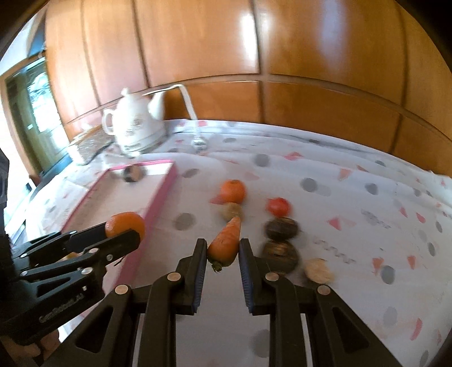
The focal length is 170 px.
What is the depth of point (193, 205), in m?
0.257
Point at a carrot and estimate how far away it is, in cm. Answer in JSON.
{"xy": [225, 243], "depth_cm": 11.4}
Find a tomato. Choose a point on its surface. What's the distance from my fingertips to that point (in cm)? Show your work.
Where the fingertips would meet: pixel (223, 244), depth ≈ 12.9 cm
Tomato: pixel (278, 206), depth ≈ 22.1 cm
Ahead = object depth - fingertip depth = 22.1 - 12.9 = 9.2 cm
Right of the fingertips ≈ 7.4 cm
Down from the fingertips ≈ -2.4 cm
Straight-line distance = √(ahead² + right² + down²) = √(9.2² + 7.4² + (-2.4)²) = 12.0 cm
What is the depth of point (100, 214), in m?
0.264
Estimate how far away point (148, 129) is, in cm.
40.3
